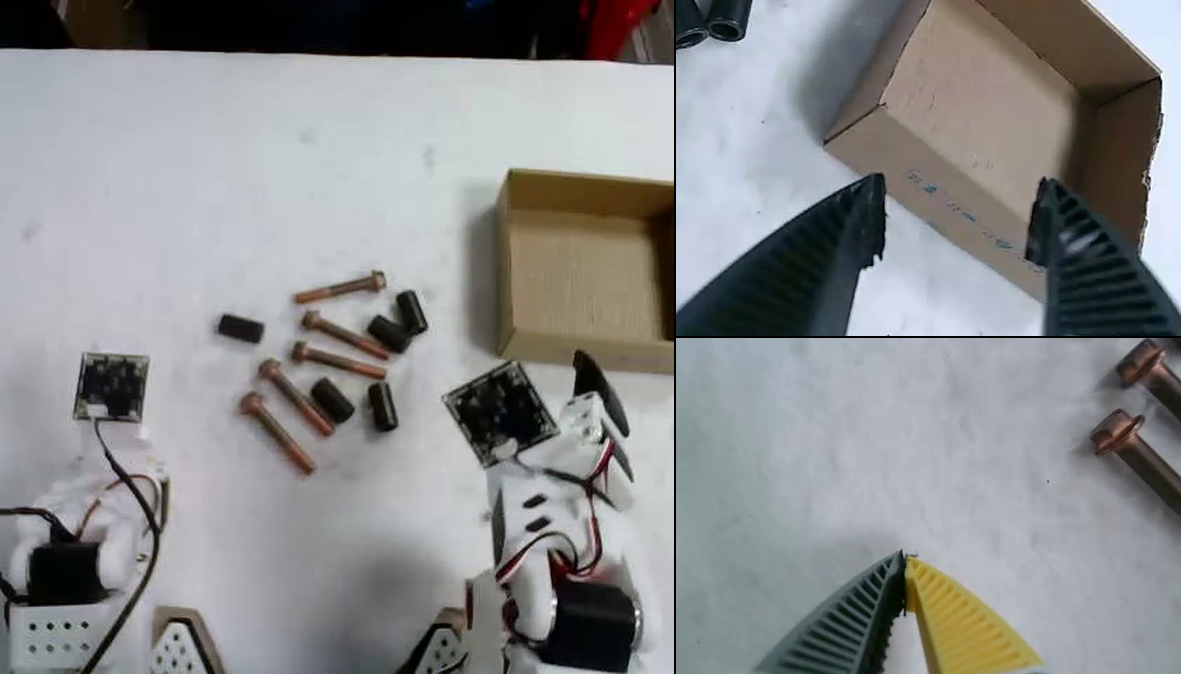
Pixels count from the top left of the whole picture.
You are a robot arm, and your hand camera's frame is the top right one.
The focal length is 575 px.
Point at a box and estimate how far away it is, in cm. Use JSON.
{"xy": [995, 87], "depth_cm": 30.8}
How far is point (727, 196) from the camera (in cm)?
21.8
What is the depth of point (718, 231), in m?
0.21
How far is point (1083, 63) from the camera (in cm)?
32.8
